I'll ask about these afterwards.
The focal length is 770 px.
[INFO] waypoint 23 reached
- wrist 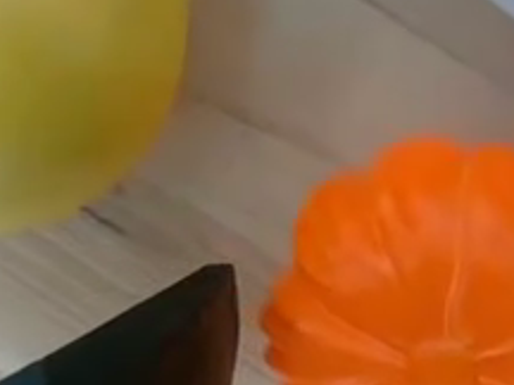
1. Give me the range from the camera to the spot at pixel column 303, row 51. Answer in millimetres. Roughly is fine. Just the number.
122
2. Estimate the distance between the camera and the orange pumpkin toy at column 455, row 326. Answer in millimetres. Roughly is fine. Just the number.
91
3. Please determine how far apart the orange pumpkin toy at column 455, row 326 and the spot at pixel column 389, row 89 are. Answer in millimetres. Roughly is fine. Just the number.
44
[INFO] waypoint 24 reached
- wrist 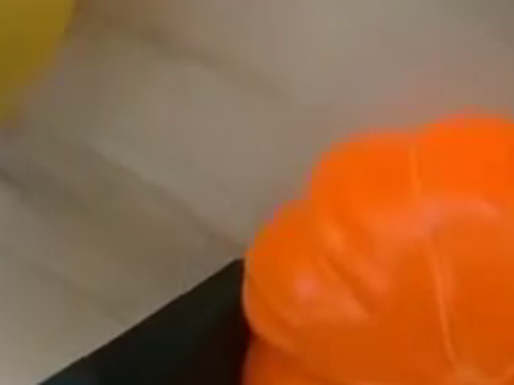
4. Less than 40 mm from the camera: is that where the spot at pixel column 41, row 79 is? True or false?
False.
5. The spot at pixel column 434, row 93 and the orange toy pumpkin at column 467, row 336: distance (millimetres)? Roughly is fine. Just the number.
36
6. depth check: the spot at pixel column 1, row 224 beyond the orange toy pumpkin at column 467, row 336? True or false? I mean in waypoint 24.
True.
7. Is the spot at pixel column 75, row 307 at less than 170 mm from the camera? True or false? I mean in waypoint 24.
True.
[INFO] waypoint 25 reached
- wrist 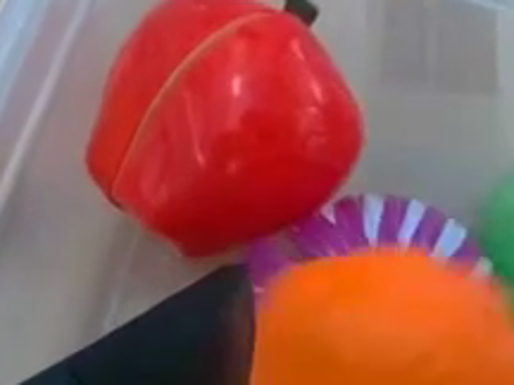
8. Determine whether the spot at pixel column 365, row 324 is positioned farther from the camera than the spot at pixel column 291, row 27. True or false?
False.
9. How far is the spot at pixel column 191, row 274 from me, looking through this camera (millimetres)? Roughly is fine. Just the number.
198
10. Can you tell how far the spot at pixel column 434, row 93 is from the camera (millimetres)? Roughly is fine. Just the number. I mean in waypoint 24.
98
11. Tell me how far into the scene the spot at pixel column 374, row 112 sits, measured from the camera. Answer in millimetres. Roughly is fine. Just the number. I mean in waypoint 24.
100
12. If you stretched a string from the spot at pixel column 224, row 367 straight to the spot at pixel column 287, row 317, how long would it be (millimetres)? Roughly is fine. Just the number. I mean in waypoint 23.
10
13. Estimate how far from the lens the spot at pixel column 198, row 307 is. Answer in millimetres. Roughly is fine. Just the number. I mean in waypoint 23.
93
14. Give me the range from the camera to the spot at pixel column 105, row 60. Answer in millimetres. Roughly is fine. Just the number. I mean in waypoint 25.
223
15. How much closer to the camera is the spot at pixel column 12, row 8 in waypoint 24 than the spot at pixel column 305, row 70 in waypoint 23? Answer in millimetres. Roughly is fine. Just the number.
46
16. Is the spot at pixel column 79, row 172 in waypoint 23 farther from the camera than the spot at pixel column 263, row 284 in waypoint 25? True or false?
False.
